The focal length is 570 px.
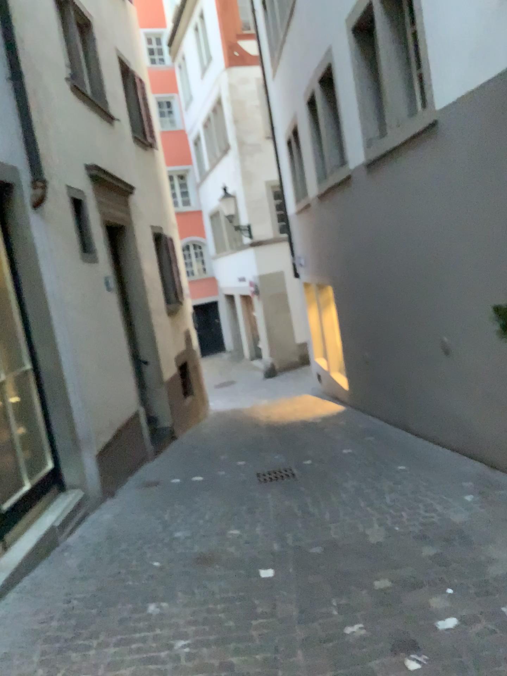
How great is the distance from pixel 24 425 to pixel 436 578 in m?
3.16

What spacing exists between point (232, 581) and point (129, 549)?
1030 mm

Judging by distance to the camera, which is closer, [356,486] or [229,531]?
[229,531]

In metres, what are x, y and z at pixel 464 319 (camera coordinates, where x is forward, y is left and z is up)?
(4.50, -1.68, 0.09)

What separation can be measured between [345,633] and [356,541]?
104cm

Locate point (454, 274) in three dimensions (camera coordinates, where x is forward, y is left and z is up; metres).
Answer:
(4.52, -1.60, 0.44)

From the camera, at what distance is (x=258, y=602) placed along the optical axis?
2928 mm

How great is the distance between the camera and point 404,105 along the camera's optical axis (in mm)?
4828

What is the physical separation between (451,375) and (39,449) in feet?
11.5

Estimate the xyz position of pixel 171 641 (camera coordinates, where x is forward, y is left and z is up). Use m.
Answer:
(2.66, 0.38, -1.46)

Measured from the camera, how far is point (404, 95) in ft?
15.8

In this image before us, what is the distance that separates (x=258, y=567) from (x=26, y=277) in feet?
9.70

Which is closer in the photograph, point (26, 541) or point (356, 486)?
point (26, 541)

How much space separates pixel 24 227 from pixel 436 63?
136 inches

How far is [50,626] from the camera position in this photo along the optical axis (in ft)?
9.69

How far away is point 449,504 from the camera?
12.6ft

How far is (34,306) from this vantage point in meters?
4.73

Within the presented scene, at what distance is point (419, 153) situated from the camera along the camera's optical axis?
4.71 meters

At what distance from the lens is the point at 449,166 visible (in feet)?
14.1

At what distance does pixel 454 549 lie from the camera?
10.3 ft
